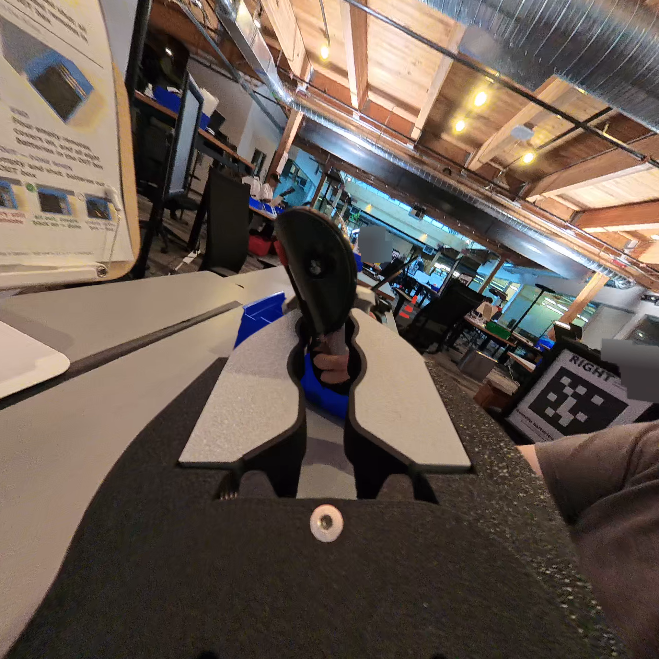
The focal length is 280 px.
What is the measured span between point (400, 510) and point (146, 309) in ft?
1.948

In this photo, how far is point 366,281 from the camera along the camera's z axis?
6.783 feet

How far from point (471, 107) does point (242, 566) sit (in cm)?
579.1

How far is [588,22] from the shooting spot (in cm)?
163.3

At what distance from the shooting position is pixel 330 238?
0.287 ft

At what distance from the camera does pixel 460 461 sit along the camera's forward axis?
0.064 m

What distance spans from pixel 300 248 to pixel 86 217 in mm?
310

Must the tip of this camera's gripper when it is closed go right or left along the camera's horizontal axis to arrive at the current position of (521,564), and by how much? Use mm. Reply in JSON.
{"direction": "right", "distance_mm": 32}

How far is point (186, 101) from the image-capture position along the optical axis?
0.729 meters

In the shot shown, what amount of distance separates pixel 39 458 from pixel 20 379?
10.4cm

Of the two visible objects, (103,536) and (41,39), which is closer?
(103,536)

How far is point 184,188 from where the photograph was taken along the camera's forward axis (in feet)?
3.209

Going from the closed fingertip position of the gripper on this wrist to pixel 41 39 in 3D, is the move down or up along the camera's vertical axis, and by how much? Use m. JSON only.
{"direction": "up", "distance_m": 0.226}

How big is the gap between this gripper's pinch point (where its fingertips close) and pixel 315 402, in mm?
391

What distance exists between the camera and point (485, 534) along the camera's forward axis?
0.049 meters

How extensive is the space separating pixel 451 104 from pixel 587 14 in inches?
128.75

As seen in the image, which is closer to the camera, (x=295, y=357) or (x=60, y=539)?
(x=295, y=357)

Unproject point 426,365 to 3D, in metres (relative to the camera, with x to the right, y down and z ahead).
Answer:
(0.033, 0.012, 0.093)

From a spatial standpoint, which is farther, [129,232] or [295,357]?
[129,232]

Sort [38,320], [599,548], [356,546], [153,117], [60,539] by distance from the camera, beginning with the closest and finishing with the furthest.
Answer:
[356,546]
[60,539]
[599,548]
[38,320]
[153,117]

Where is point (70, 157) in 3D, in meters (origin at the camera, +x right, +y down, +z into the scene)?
(-0.239, -0.159, 0.256)

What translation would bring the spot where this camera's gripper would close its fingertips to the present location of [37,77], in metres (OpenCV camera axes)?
(-0.235, -0.196, 0.079)

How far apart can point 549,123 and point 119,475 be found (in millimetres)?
5471

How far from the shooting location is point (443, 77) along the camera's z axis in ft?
11.032

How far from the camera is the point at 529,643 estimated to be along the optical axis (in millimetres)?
38

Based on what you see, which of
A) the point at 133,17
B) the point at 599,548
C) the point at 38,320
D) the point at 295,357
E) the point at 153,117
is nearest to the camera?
the point at 295,357

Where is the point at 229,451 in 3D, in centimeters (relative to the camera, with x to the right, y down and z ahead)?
(-2.3, 2.9, 6.5)
